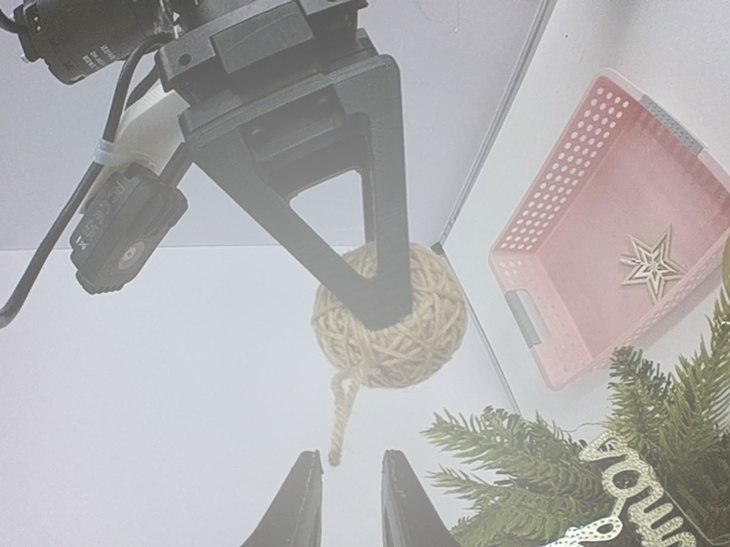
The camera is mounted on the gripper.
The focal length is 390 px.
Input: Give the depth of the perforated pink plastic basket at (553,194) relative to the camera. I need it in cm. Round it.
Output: It's about 43 centimeters away.
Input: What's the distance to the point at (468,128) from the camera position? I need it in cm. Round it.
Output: 63 centimeters from the camera.
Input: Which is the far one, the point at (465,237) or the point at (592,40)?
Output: My answer is the point at (465,237).
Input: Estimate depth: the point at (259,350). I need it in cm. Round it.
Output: Somewhere near 57 centimeters.
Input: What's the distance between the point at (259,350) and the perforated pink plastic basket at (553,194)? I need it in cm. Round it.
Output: About 47 centimeters apart.
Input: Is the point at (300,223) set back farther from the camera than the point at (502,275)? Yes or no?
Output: No
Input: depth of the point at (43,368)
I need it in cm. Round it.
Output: Estimated at 44 centimeters.
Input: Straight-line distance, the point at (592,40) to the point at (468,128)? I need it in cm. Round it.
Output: Straight line: 28 centimeters.
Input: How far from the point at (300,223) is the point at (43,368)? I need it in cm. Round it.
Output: About 58 centimeters.
